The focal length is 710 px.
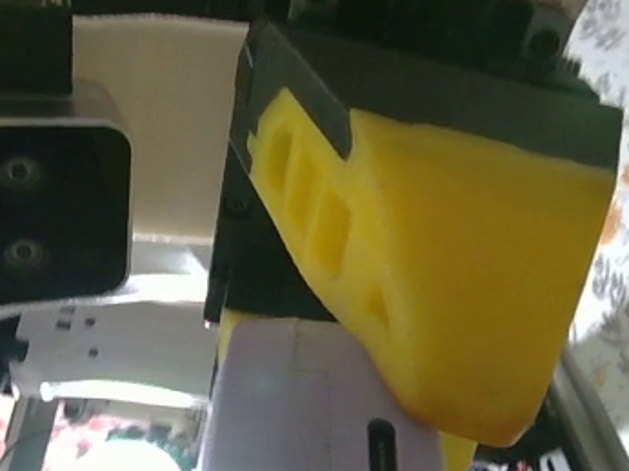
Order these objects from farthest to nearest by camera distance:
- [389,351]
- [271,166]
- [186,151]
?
[186,151], [271,166], [389,351]

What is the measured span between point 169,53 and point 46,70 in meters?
0.026

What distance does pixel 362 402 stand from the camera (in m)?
0.076

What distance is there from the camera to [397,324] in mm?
77

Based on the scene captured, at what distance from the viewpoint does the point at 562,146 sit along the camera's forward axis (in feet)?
0.302

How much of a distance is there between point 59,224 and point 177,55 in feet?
0.139

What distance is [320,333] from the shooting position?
8.5 cm

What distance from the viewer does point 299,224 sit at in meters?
0.101

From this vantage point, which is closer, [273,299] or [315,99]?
[315,99]

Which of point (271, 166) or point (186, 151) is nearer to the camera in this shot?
point (271, 166)

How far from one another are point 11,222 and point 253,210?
47mm

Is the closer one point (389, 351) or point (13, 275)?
point (389, 351)

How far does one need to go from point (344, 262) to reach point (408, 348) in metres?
0.016

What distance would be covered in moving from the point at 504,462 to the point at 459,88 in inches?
17.29

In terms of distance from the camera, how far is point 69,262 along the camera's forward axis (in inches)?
5.81

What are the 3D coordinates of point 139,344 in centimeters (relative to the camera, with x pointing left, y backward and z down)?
(10.3, -42.0, 6.5)

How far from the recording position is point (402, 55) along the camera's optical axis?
0.109 meters

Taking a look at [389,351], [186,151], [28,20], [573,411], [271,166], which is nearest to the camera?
[389,351]

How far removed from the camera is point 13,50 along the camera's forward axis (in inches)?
5.26

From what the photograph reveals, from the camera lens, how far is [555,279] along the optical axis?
0.079 m

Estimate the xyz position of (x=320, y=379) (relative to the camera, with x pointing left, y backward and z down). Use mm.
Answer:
(-1, -79, 16)

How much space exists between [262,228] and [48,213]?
0.139ft

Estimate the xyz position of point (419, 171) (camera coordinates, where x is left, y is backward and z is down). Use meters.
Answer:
(-0.012, -0.080, -0.007)
